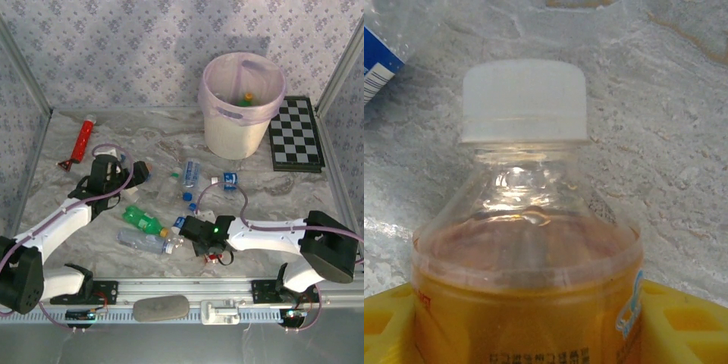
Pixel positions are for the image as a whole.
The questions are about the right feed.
- What is the Euclidean distance between the point at (522,100) and the orange bottle at (523,228)?
A: 0.020 meters
B: 0.054 meters
C: 0.033 meters
D: 0.012 meters
- C
- At what distance from the camera does the orange bottle at (523,228) appear?
A: 0.119 meters
B: 0.071 meters
- B
- what is distance of the point at (594,138) to the camera
A: 0.165 meters
B: 0.102 meters
- B
- What's the distance from my viewpoint to the point at (522,100)?
A: 0.076 meters
B: 0.164 meters
- A
- Compute the depth of the point at (489,176) in camera coordinates.
A: 0.161 meters
B: 0.086 meters
- B
- I need the actual distance from the point at (594,138) to the point at (398,151), not the on-screen one.
A: 0.035 meters
B: 0.066 meters
C: 0.019 meters
- B
